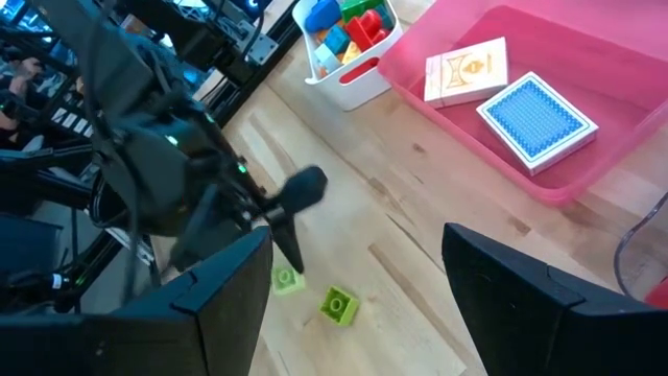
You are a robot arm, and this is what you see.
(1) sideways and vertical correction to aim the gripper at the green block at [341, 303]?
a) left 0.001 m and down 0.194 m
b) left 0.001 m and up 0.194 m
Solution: a
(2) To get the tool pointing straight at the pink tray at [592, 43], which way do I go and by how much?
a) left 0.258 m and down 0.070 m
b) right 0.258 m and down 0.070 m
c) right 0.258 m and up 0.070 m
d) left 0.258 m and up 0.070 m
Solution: c
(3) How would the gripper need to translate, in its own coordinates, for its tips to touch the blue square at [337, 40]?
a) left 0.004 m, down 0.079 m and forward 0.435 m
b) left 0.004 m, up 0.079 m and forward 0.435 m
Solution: b
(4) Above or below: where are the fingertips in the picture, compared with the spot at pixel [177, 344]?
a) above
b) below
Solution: a
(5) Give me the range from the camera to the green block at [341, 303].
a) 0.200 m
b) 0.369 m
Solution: b
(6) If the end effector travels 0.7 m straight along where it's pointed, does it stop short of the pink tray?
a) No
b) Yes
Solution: a
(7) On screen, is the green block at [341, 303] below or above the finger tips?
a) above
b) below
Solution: b
